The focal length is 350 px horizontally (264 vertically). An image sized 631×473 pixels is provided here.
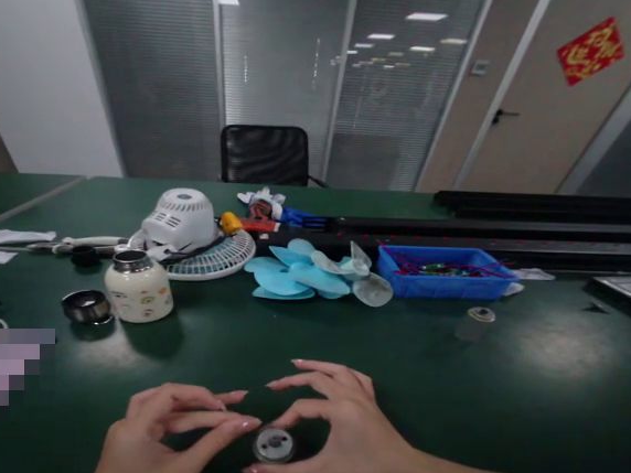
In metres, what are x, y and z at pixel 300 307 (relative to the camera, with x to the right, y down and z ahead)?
(-0.023, 0.143, 0.506)

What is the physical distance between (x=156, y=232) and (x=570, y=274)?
764mm

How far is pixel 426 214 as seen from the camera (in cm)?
104.8

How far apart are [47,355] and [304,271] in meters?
0.367

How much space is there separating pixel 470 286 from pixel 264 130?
4.832ft

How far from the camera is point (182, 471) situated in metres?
0.189

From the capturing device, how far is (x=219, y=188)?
5.244 feet

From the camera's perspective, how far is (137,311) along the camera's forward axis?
410mm

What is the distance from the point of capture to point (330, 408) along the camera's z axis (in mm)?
244

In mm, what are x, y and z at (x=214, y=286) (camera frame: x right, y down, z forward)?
(-164, 108, 540)

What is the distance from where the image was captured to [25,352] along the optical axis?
1.142ft

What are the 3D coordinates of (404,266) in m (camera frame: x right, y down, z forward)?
(0.155, 0.074, 0.623)

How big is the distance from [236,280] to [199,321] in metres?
0.125

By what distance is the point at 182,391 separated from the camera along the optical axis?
212 millimetres

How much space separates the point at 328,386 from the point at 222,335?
20.7cm

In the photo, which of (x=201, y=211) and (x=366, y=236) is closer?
(x=201, y=211)

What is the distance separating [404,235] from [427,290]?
18.1cm

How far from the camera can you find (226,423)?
223mm

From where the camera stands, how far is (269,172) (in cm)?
180.0
